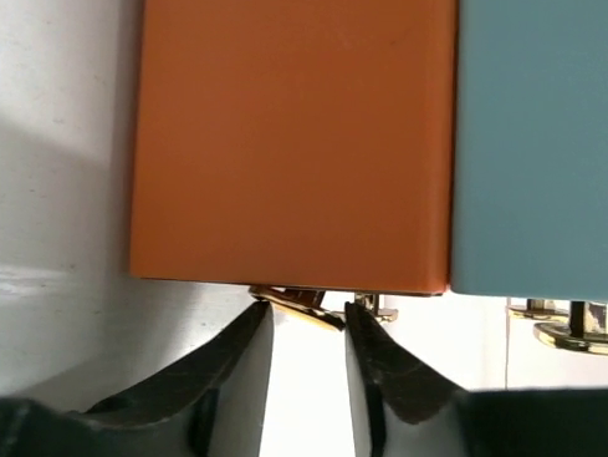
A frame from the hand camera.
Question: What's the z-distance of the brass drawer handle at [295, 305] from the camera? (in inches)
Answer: About 5.3 in

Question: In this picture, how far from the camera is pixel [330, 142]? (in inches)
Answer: About 3.9 in

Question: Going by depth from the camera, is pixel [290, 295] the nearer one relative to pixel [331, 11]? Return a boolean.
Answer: False

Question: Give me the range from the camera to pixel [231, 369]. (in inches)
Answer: About 3.6 in

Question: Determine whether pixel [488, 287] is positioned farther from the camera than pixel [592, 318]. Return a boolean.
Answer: False

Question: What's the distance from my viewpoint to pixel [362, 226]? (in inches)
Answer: About 3.8 in

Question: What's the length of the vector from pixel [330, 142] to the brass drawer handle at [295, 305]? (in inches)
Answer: About 2.1 in

